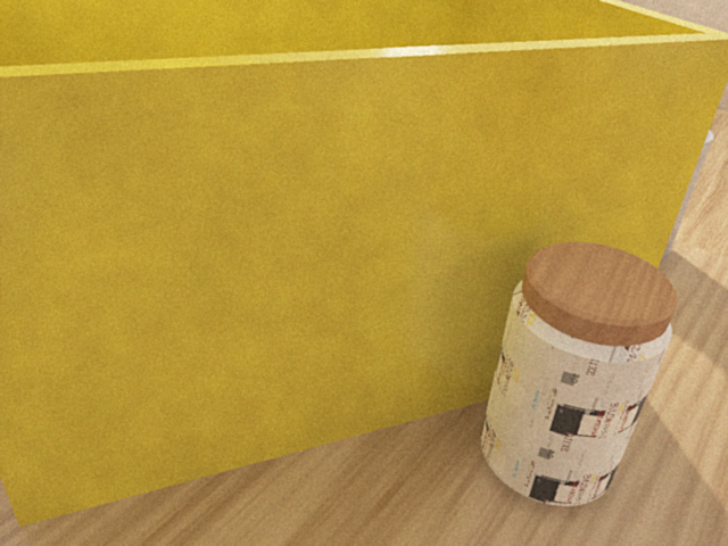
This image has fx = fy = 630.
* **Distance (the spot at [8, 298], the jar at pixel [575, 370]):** 241 millimetres
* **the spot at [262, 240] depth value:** 279 millimetres
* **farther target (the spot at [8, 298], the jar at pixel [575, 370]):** the jar at pixel [575, 370]
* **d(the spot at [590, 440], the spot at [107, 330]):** 231 millimetres
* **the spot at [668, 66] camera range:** 314 millimetres
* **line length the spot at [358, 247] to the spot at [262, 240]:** 48 millimetres
